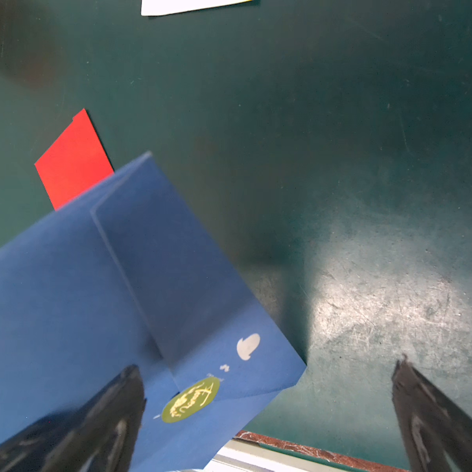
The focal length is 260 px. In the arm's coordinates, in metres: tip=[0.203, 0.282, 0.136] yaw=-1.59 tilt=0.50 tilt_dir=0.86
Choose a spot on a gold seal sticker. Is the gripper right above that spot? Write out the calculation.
Gold seal sticker: at (197, 395)
Spot straight below the gripper: (326, 277)
Offset right in the picture ≈ -0.045 m
Offset up in the picture ≈ -0.034 m
Picture right, in the arm's axes = (cos(yaw), sin(yaw)) = (cos(-1.59), sin(-1.59)) = (-0.019, -1.000)
Picture up, in the arm's axes = (-sin(yaw), cos(yaw)) = (1.000, -0.019)
Move = offset right × picture right + offset up × picture up = -0.045 × (-0.019, -1.000) + (-0.034) × (1.000, -0.019) = (-0.033, 0.046) m
New position = tip + move = (0.203, 0.282) + (-0.033, 0.046) = (0.170, 0.328) m
Length of the move = √((-0.033)² + 0.046²) = 0.057 m
Lined up (within 0.02 m)? 0.057 ≥ 0.02, so no
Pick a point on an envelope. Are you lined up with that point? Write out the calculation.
Envelope: at (116, 287)
Spot straight below the gripper: (326, 277)
Offset right in the picture ≈ -0.041 m
Offset up in the picture ≈ 0.035 m, after correcting for the viewing angle (in raw pixels, the point is below the landing spot)
Picture right, in the arm's axes = (cos(yaw), sin(yaw)) = (cos(-1.59), sin(-1.59)) = (-0.019, -1.000)
Picture up, in the arm's axes = (-sin(yaw), cos(yaw)) = (1.000, -0.019)
Move = offset right × picture right + offset up × picture up = -0.041 × (-0.019, -1.000) + 0.035 × (1.000, -0.019) = (0.036, 0.040) m
New position = tip + move = (0.203, 0.282) + (0.036, 0.040) = (0.239, 0.322) m
Length of the move = √(0.036² + 0.040²) = 0.054 m
Lined up (within 0.02 m)? 0.054 ≥ 0.02, so no
